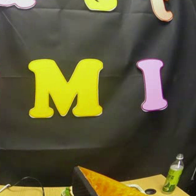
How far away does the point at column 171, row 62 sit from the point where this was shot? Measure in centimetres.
About 98 centimetres
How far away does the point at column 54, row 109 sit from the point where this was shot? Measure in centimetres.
About 82 centimetres
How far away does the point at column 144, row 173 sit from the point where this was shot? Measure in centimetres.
About 96 centimetres
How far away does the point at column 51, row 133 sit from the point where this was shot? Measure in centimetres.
About 81 centimetres
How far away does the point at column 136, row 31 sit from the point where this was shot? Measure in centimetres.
About 93 centimetres
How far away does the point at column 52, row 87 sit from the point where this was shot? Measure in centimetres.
About 81 centimetres
